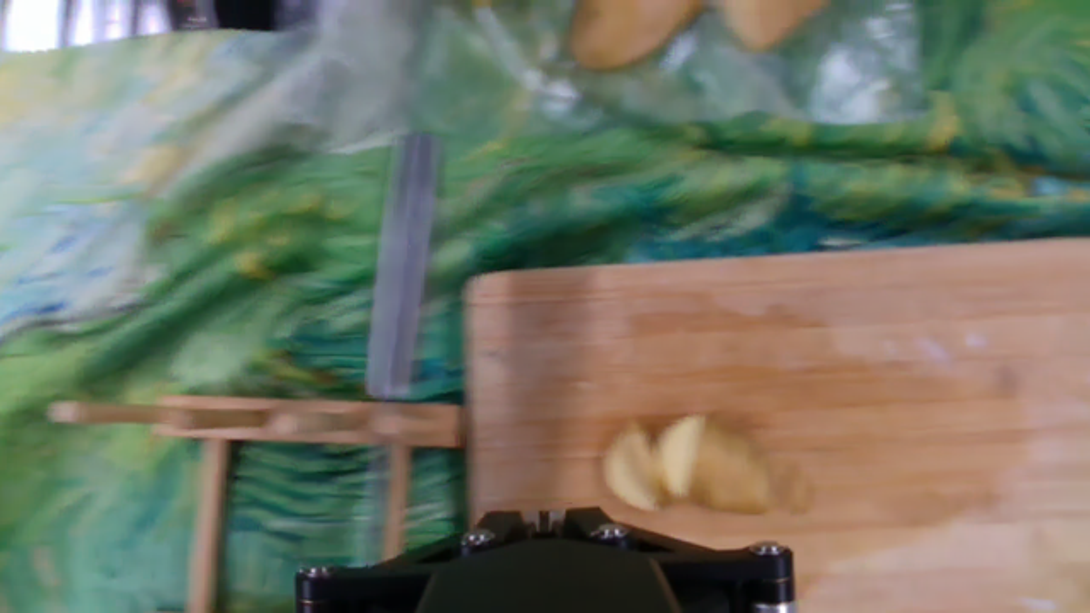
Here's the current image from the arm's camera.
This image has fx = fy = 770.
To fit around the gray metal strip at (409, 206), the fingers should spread 26 millimeters.
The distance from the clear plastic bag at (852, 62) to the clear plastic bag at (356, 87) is 271 millimeters.
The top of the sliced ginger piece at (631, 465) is 20 millimeters above the table.
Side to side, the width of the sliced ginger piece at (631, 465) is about 27 millimeters.
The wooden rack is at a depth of 385 millimeters.
